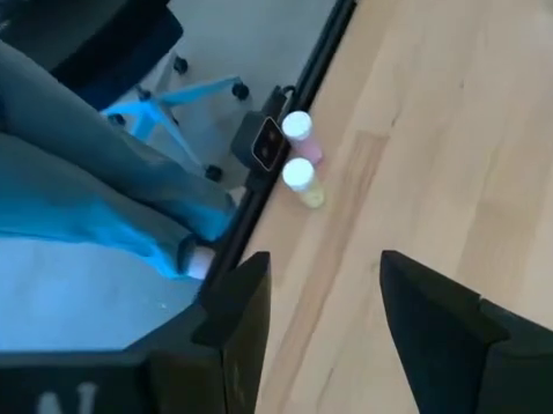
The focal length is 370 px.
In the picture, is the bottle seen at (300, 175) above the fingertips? Yes.
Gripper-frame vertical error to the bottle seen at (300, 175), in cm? Down: 3.5 centimetres.
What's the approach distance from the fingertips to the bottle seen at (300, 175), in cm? Around 20.6 centimetres.
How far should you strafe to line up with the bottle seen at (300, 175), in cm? Left: 0.8 centimetres.
